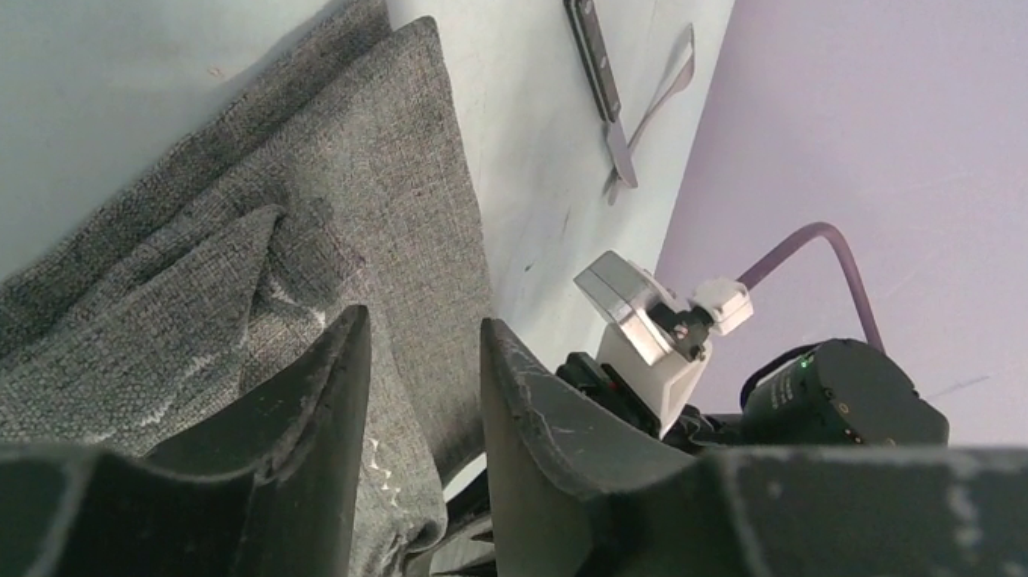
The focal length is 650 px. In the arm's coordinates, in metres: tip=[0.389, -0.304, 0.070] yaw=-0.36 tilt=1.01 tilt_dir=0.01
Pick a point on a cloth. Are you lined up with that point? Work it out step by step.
Cloth: pixel (301, 215)
Where the gripper would land if lowered straight down: (343, 295)
Offset right in the picture ≈ -0.006 m
Offset up in the picture ≈ 0.024 m
Picture right, in the arm's axes = (cos(yaw), sin(yaw)) = (cos(-0.36), sin(-0.36)) = (0.936, -0.352)
Picture up, in the arm's axes = (-sin(yaw), cos(yaw)) = (0.352, 0.936)
Move = offset right · picture right + offset up · picture up = -0.006 · (0.936, -0.352) + 0.024 · (0.352, 0.936) = (0.003, 0.025) m
Target = tip + move = (0.389, -0.304) + (0.003, 0.025) = (0.392, -0.279) m
Distance to move = √(0.003² + 0.025²) = 0.025 m
Lined up (within 0.02 m)? 0.025 ≥ 0.02, so no
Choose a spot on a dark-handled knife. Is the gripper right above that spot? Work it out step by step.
Dark-handled knife: pixel (581, 8)
Where the gripper would land if lowered straight down: (343, 295)
Offset right in the picture ≈ 0.194 m
Offset up in the picture ≈ 0.030 m
Picture right, in the arm's axes = (cos(yaw), sin(yaw)) = (cos(-0.36), sin(-0.36)) = (0.936, -0.352)
Picture up, in the arm's axes = (-sin(yaw), cos(yaw)) = (0.352, 0.936)
Move = offset right · picture right + offset up · picture up = 0.194 · (0.936, -0.352) + 0.030 · (0.352, 0.936) = (0.192, -0.040) m
Target = tip + move = (0.389, -0.304) + (0.192, -0.040) = (0.581, -0.344) m
Distance to move = √(0.192² + (-0.040)²) = 0.196 m
Lined up (within 0.02 m)? 0.196 ≥ 0.02, so no
